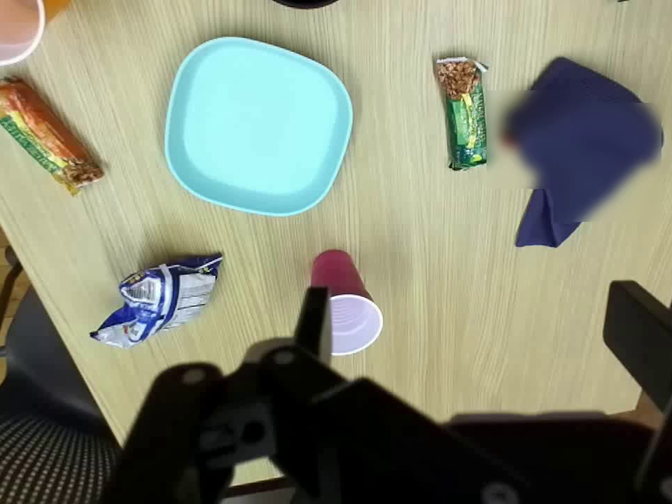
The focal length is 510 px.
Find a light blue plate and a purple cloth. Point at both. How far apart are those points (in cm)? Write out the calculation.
Light blue plate: pixel (260, 107), depth ≈ 55.7 cm
Purple cloth: pixel (584, 130), depth ≈ 56.5 cm
Offset across the image ≈ 35.6 cm
Depth offset = 56.5 - 55.7 = 0.8 cm
Distance = √(offset across the image² + depth offset²) = √(35.6² + 0.8²) = 35.6 cm
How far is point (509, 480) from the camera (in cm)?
7.1
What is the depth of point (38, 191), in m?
0.566
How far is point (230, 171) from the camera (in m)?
0.590
